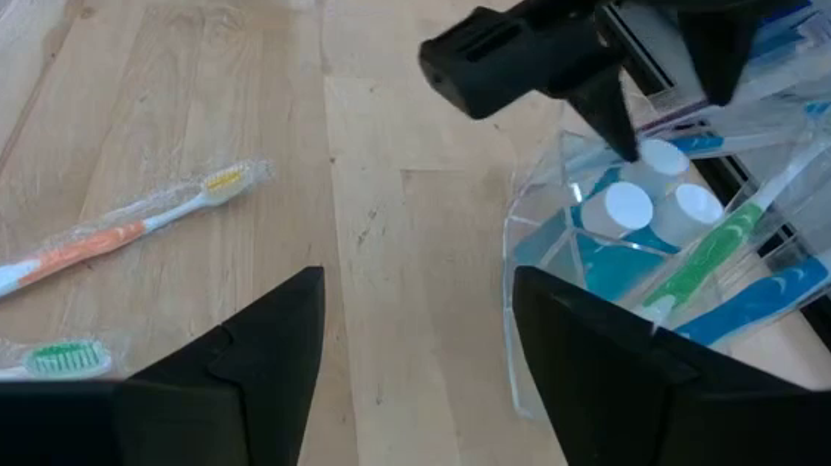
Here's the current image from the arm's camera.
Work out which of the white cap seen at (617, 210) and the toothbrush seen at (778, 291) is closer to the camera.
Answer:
The toothbrush
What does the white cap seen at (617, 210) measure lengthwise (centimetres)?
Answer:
3.1 cm
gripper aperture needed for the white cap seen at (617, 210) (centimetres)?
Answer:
2.1 cm
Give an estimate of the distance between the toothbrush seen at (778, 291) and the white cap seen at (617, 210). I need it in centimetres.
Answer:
6.5 cm
